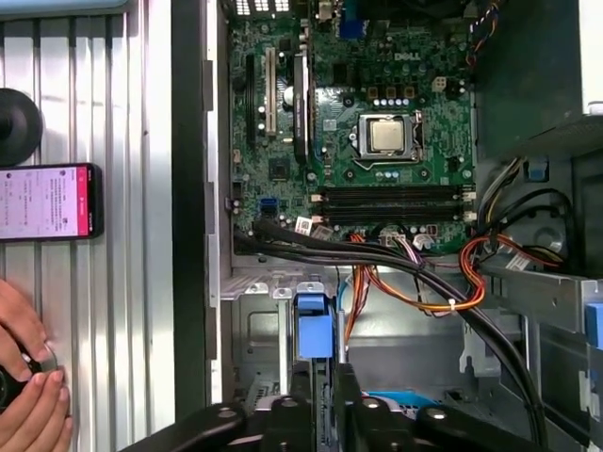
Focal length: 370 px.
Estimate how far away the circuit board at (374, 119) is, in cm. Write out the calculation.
Actual span ≈ 24.1 cm
Edges: (233, 124), (470, 117)
Apparent span = √((470 - 233)² + (124 - 117)²) = 237 px
Distance from the camera = focal length · actual span / apparent span = 370 · 24.1 / 237 = 37.6 cm
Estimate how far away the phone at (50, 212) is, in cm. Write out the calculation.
Actual span ≈ 7.7 cm
Edges: (49, 166), (52, 239)
Apparent span = √((52 - 49)² + (239 - 166)²) = 73 px
Distance from the camera = focal length · actual span / apparent span = 370 · 7.7 / 73 = 39.0 cm
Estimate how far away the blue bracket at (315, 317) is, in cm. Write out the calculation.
Actual span ≈ 4.0 cm
Edges: (315, 294), (315, 358)
Apparent span = 358 - 294 = 64 px
Distance from the camera = focal length · actual span / apparent span = 370 · 4.0 / 64 = 23.1 cm
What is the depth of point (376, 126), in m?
0.37
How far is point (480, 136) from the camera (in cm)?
37.6
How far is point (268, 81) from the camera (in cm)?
36.9
